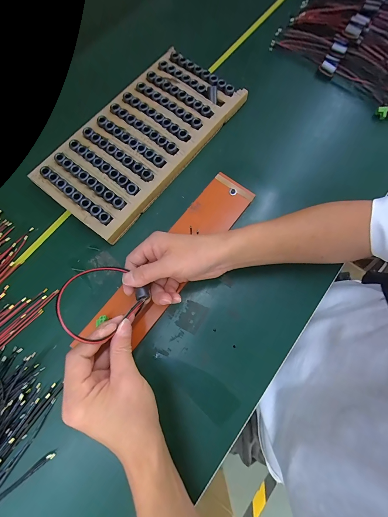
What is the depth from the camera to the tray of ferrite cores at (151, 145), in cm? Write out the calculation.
Opposite edges: (201, 67), (69, 212)
True size parallel to the image plane ≈ 32.9 cm
Apparent size = √((201 − 69)² + (212 − 67)²) = 196 px
Focal length ≈ 250 px
Depth = focal length × true size / apparent size = 250 × 32.9 / 196 = 42.0 cm
